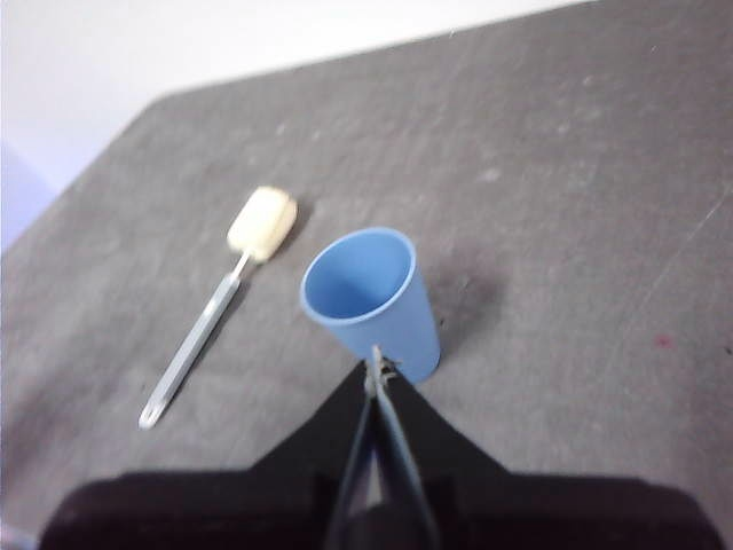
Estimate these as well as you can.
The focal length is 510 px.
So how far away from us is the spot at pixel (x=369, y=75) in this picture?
750 mm
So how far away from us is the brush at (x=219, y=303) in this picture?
523 mm
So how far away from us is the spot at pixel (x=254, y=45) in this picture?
864 mm
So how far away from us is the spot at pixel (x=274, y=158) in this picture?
695 mm
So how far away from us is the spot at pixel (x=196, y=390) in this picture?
478 mm
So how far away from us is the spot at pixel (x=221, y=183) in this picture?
705 mm
